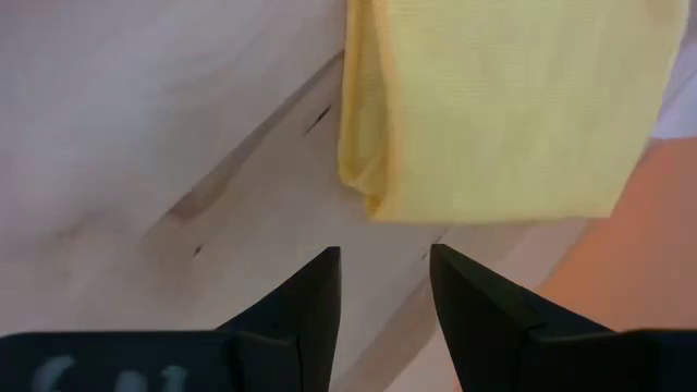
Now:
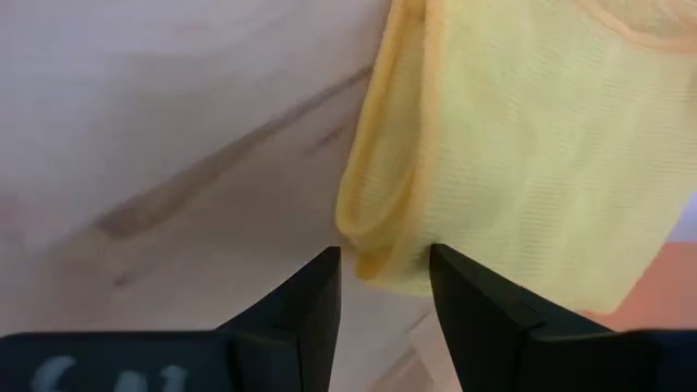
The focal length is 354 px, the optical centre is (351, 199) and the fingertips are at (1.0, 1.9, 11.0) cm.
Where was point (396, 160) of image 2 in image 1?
[380, 119]
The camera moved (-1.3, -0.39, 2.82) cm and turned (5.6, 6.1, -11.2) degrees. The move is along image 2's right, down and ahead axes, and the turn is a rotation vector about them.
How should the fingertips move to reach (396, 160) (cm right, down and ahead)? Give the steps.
Match in image 1: (380, 119)
Lens distortion: small
Corrected for the turn = (380, 119) rotated by (-5.6, -6.1, 11.2) degrees = (354, 158)
Parallax in x = 354 - 396 = -42 px
Pixels from centre = 354 - 351 = 3 px
Depth = (focal length * move right - pixels from centre * move ahead) / parallax = (354 * (-1.3) - 3 * 2.82) / (-42) = (-460.2 - 8.46) / (-42) = -468.66 / (-42) = 11.2 cm
Right of the camera = (x - centre x) * depth / focal length = (396 - 351) * 11.2 / 354 = 1.4 cm
Down from the camera = (y - centre y) * depth / focal length = (160 - 199) * 11.2 / 354 = -1.2 cm
From the fingertips = (right, down, depth) - fingertips = (1.4, -1.2, 11.2) - (1.0, 1.9, 11.0) = (0.4, -3.1, 0.2) cm
Between the fingers? no
